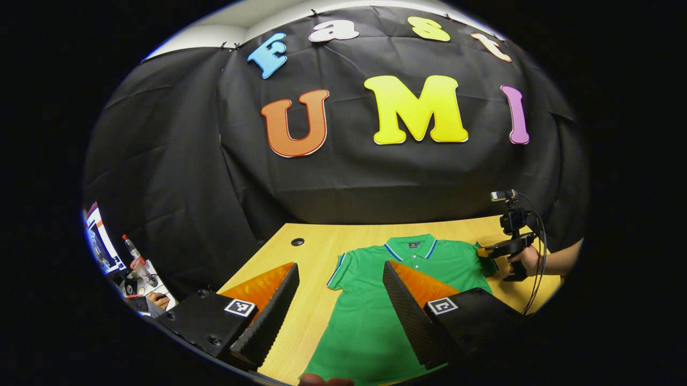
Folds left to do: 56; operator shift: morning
- Please report the distance between the lens and point (447, 194). Use meters.
- 0.540 m.
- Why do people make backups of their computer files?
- So they can recover their files if the originals are lost, damaged or deleted.
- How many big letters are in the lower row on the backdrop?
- Three letters
- What's the range from the camera to point (358, 269) (meters)?
- Roughly 0.435 m from the viewpoint.
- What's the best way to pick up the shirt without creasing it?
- Lift it gently by both shoulders and keep the fabric smooth rather than bunching it up.
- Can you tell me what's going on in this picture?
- A green polo shirt lies on a light wooden table between gripper jaws, with a hand holding another device on the right and colourful letters on a black backdrop behind.
- I want the depth gap: how far behind point (424, 75) is point (289, 186) (meters)?
- 0.278 m behind.
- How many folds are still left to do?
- 56 folds
